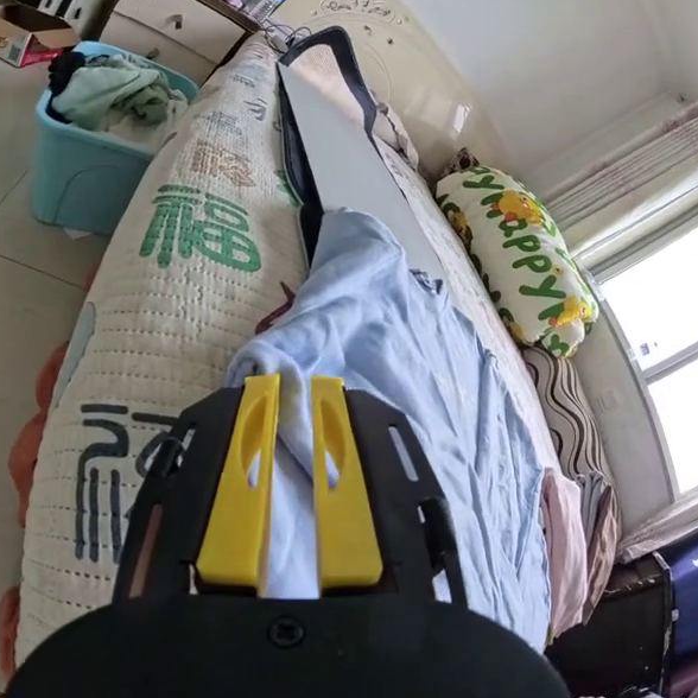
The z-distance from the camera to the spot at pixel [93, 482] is 4.5 inches.
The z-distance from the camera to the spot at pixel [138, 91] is 19.6 inches.
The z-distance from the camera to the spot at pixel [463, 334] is 24.2 inches.
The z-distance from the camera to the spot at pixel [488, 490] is 14.1 inches.
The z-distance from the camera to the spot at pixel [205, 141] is 13.1 inches.
